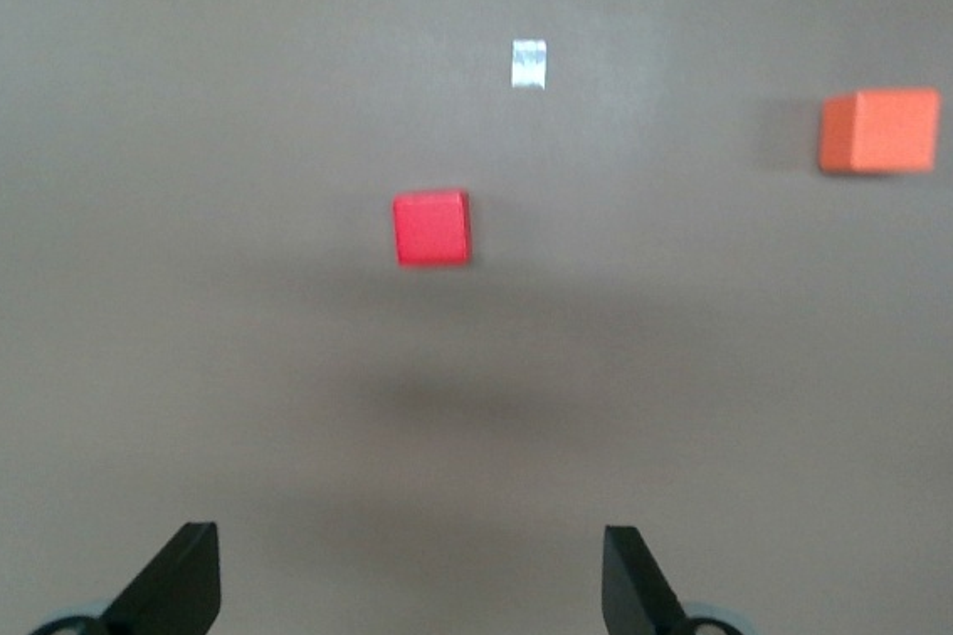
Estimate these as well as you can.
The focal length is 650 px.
A bar sliding in from the left side of the image would reach which one last, the orange cube located at (876, 130) or the red block located at (432, 222)?
1: the red block
2: the orange cube
2

In a list sorted by increasing x-coordinate, would an object exactly at the image centre come after or before the orange cube located at (876, 130)?
1: before
2: after
1

